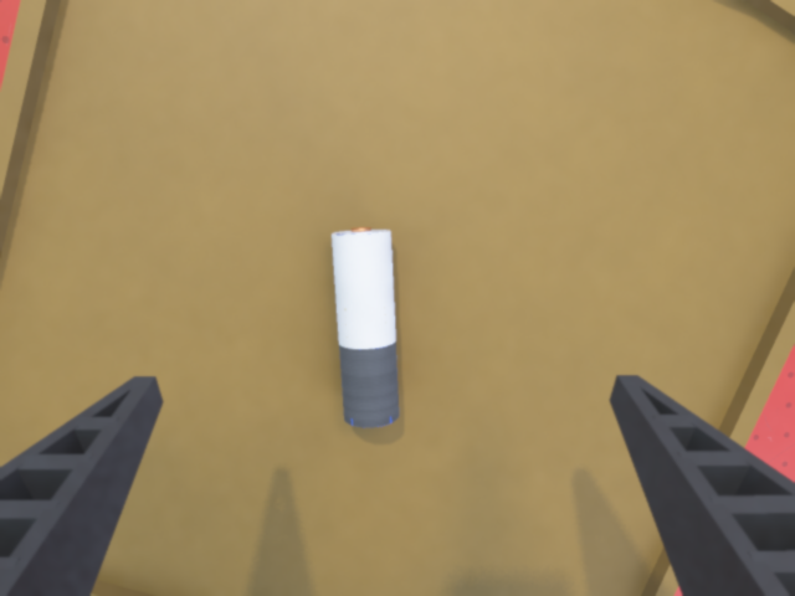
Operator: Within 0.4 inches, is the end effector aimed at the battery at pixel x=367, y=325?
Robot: no
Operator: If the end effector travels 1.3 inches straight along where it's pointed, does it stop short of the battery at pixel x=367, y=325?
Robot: yes
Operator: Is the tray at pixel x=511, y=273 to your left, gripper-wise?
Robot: no
